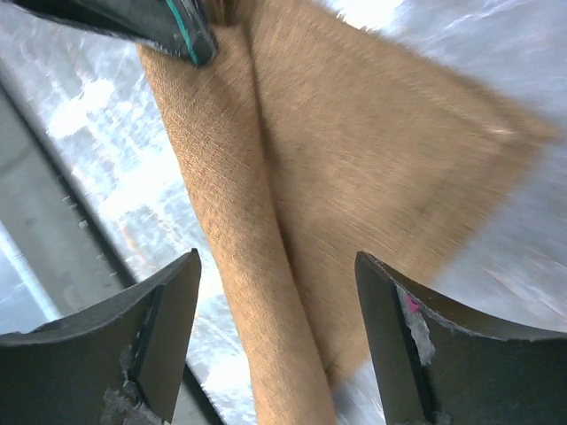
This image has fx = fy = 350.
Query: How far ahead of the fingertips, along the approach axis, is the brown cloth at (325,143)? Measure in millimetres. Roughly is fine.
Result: 62
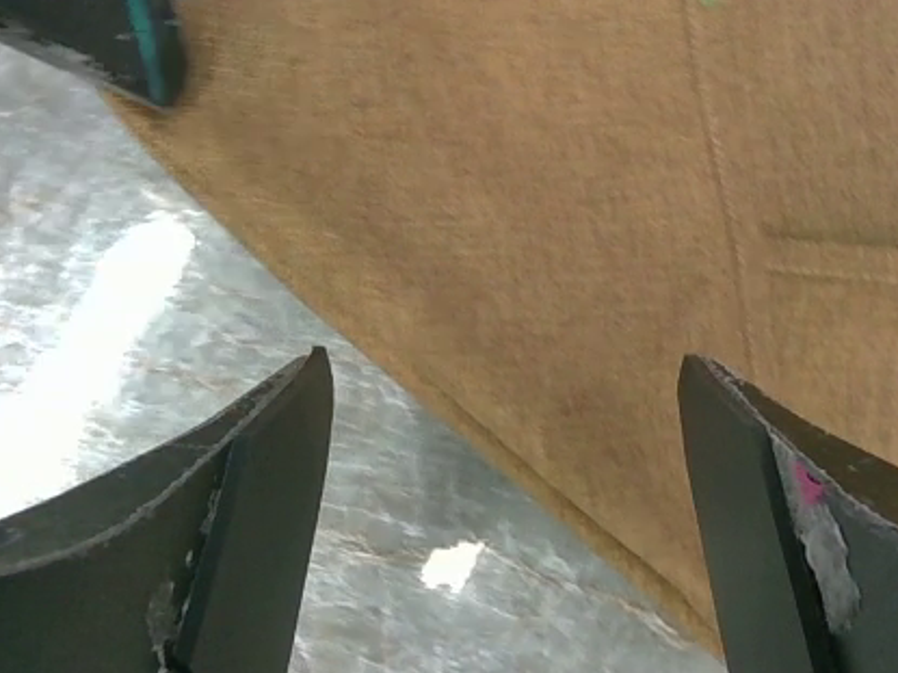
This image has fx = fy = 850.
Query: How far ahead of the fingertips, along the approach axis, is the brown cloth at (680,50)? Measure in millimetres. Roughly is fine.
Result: 135
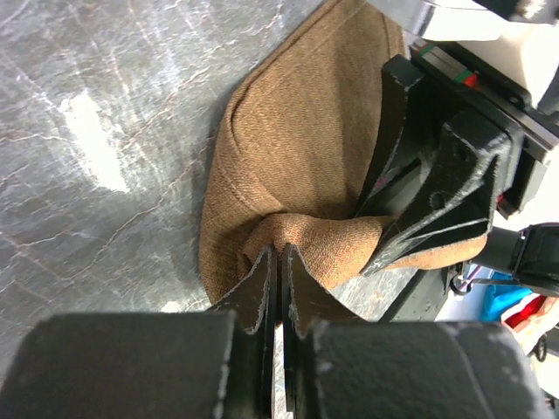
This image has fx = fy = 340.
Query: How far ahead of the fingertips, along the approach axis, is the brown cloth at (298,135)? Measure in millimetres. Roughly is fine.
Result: 60
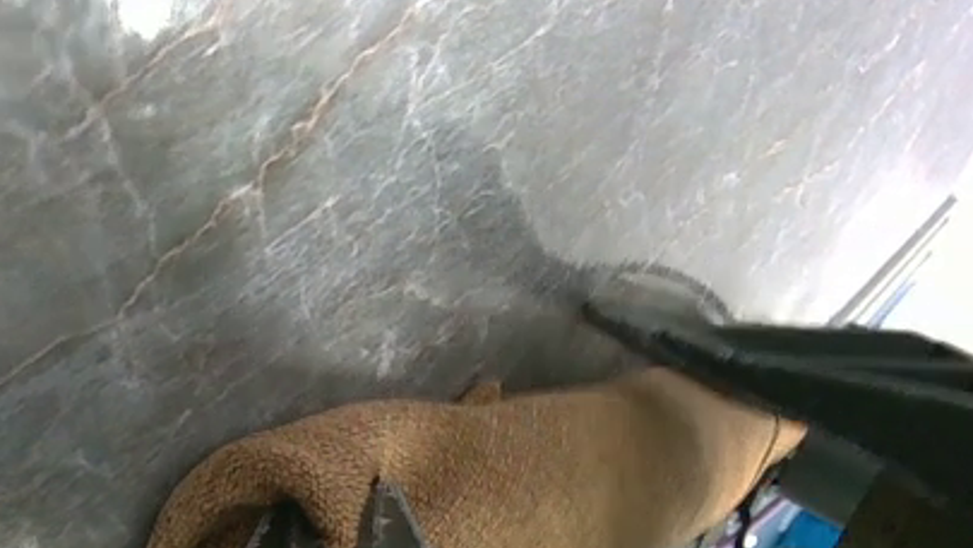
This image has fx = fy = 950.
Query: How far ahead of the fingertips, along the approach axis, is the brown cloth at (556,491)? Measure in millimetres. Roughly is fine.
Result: 18
